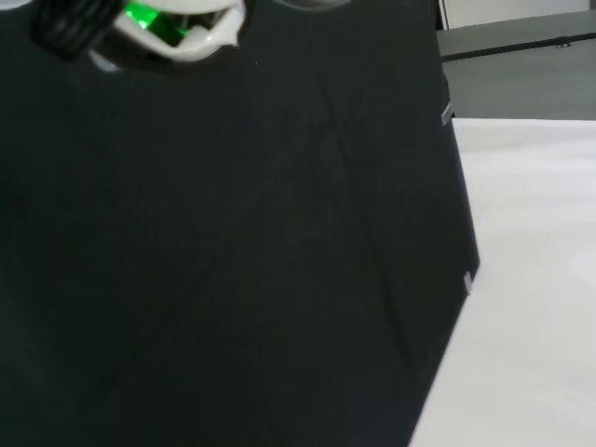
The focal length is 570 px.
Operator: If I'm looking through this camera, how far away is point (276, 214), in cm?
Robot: ~55.1 centimeters
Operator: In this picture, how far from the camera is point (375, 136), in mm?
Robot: ~719 millimeters
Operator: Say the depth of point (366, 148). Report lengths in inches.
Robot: ~27.5 inches
